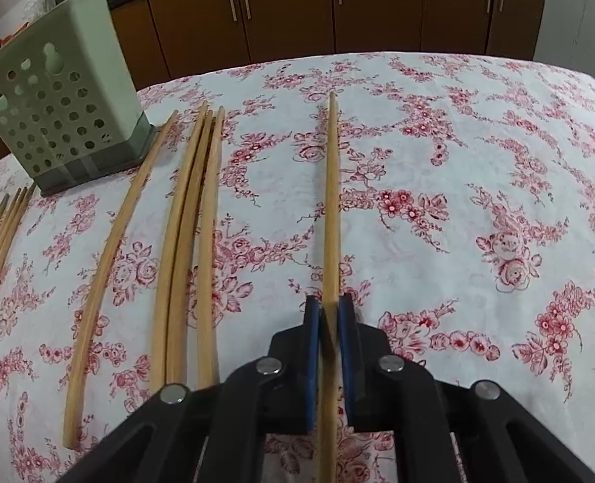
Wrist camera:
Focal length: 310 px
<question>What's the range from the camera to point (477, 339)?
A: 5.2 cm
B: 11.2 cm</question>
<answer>B: 11.2 cm</answer>
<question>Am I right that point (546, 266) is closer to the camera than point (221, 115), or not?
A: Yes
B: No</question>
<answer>A: Yes</answer>
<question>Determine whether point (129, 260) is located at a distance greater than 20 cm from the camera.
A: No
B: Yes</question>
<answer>A: No</answer>
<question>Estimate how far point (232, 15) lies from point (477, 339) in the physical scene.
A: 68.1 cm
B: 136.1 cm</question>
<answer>B: 136.1 cm</answer>
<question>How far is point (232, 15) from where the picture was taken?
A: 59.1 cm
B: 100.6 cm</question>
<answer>B: 100.6 cm</answer>
